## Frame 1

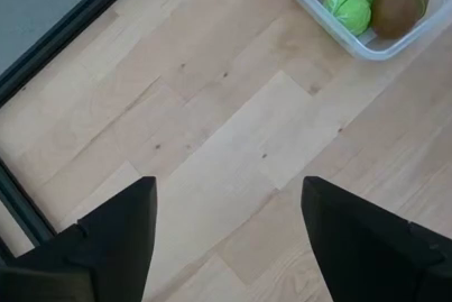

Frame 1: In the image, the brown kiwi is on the right.
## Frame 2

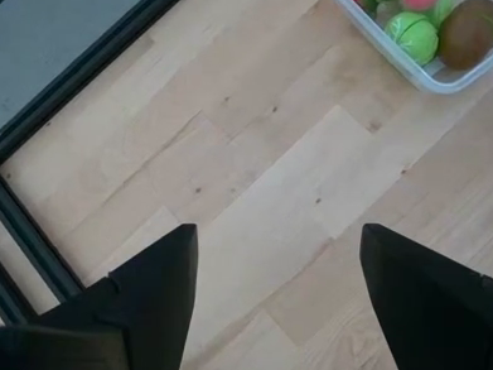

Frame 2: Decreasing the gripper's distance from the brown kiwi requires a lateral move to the right.
